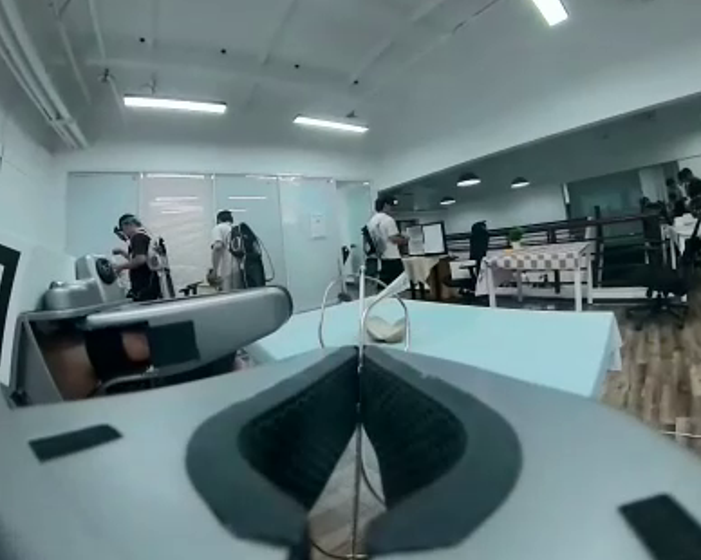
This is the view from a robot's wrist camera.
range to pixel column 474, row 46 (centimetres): 262.7
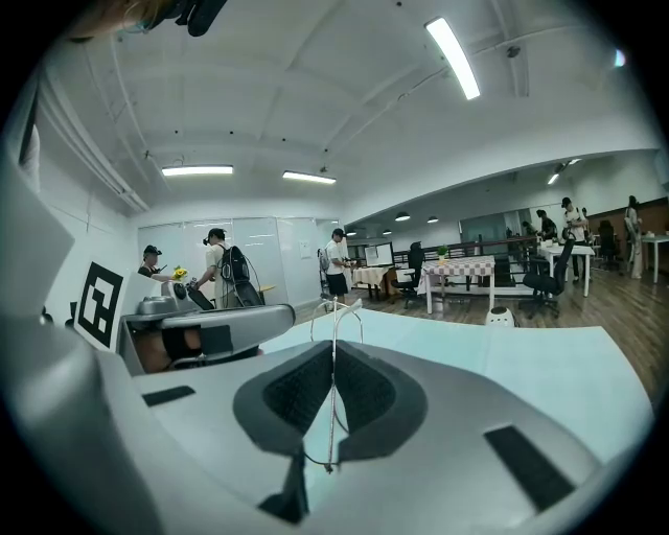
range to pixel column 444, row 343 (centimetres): 40.9
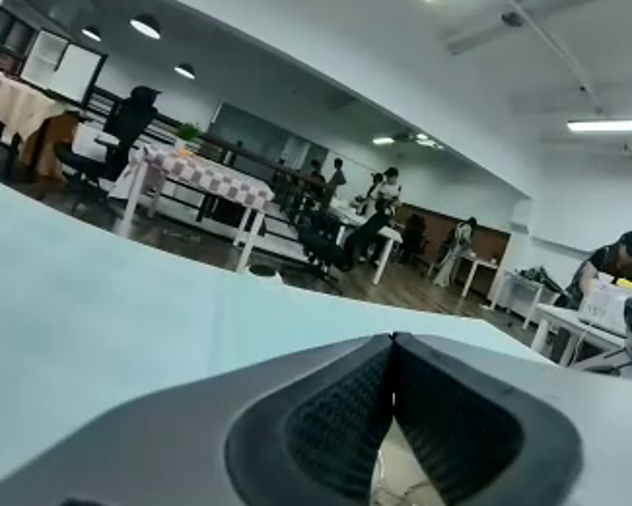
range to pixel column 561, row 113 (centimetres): 298.2
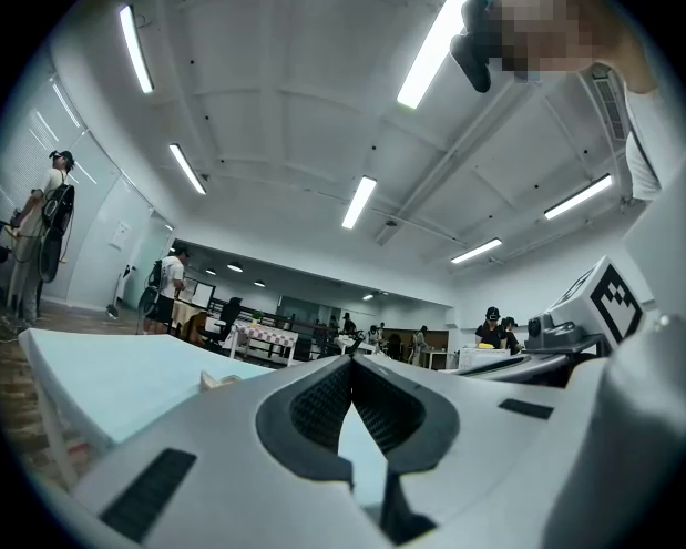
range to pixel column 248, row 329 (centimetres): 223.2
